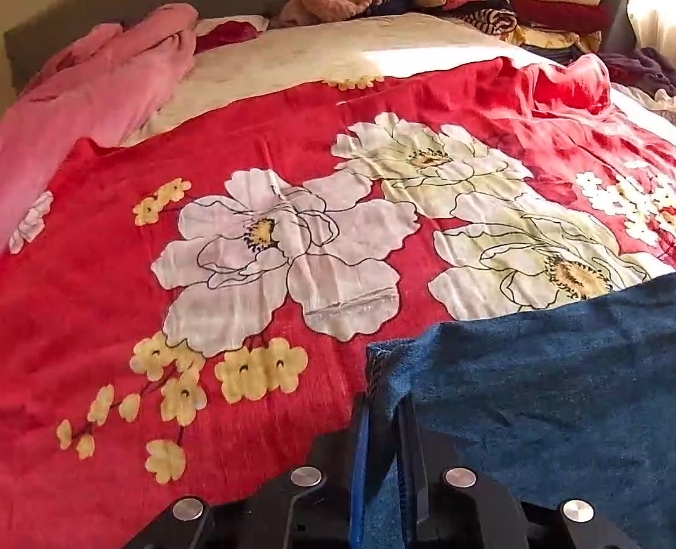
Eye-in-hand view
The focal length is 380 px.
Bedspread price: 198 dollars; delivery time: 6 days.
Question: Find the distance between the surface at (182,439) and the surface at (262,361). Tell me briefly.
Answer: Somewhere around 5.3 cm.

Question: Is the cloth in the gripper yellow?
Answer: No, the cloth in the gripper is blue.

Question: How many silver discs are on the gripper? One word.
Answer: Four

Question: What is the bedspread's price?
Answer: The bedspread's price is 198 dollars.

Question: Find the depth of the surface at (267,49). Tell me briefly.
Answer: I'd estimate 94.5 cm.

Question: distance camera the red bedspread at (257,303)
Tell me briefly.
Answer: It's about 19.5 cm away.

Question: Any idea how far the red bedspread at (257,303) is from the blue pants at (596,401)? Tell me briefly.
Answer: Best guess: 16.6 cm.

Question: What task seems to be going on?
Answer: The gripper seems to be handling a piece of fabric on a bed, perhaps to fold or spread it.

